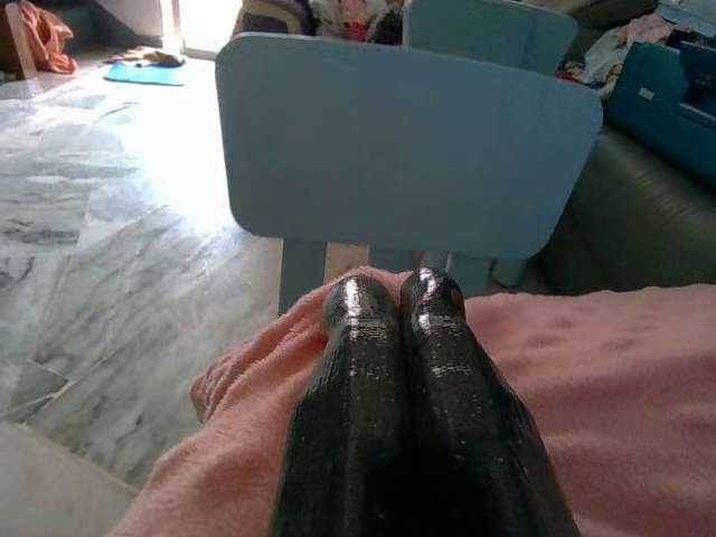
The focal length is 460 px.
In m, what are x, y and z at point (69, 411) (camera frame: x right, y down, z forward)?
(-0.508, 0.252, 0.783)

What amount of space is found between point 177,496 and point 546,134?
458mm

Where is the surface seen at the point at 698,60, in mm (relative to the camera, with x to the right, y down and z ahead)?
(607, -371, 828)

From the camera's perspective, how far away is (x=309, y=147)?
427 millimetres

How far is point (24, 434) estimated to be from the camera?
2.432ft

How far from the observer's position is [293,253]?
0.482 m

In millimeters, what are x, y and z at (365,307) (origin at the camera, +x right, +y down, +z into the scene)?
(0, 8, 86)

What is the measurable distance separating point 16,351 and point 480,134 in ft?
3.045

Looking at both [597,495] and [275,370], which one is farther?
[275,370]

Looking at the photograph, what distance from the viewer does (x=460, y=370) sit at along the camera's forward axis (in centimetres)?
6.4

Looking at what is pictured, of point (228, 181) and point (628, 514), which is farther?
point (228, 181)

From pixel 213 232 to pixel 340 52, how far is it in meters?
0.958

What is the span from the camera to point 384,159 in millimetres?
440

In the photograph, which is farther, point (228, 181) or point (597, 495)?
point (228, 181)

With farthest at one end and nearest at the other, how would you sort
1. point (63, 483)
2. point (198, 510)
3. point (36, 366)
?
point (36, 366) > point (63, 483) > point (198, 510)

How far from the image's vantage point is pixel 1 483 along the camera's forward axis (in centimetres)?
68.0

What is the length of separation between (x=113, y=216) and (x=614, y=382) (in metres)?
1.387

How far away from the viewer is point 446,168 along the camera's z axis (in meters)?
0.451

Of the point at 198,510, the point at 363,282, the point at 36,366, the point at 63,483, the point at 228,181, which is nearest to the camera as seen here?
the point at 198,510

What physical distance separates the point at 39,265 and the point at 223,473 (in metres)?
1.216

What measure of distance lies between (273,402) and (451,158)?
38.8 centimetres

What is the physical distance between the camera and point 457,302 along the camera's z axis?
0.286ft

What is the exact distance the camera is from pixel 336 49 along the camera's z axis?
39.8 cm
